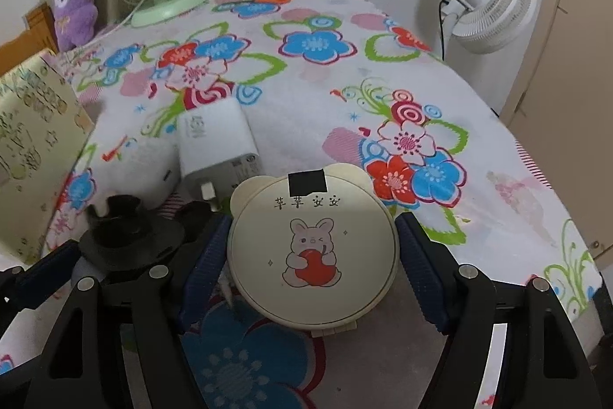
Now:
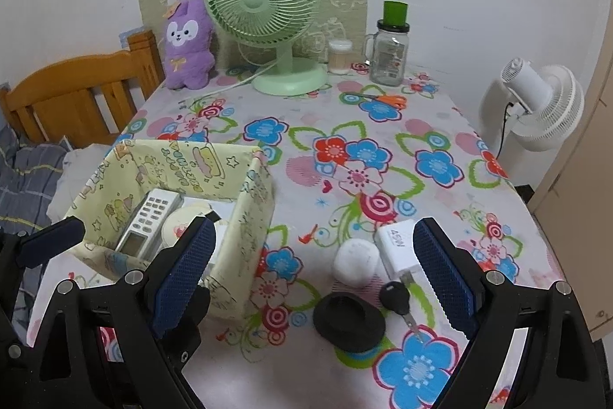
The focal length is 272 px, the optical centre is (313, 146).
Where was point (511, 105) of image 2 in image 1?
[445, 2]
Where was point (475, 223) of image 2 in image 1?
[369, 103]
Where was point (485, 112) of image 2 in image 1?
[420, 21]
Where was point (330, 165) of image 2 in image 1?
[167, 68]
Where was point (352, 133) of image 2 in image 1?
[210, 34]
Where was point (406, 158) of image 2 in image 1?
[269, 42]
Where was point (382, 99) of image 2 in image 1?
[261, 0]
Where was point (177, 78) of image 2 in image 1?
[65, 39]
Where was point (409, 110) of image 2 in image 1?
[293, 3]
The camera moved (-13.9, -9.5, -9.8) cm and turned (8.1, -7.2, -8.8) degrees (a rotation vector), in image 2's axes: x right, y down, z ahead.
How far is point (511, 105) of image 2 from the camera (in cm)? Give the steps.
Same point in image 1: (445, 2)
Lens distortion: too large to triangulate
Depth by eye: about 62.7 cm
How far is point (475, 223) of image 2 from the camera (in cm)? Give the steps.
Same point in image 1: (369, 103)
Lens distortion: too large to triangulate
Depth by eye: about 29.8 cm
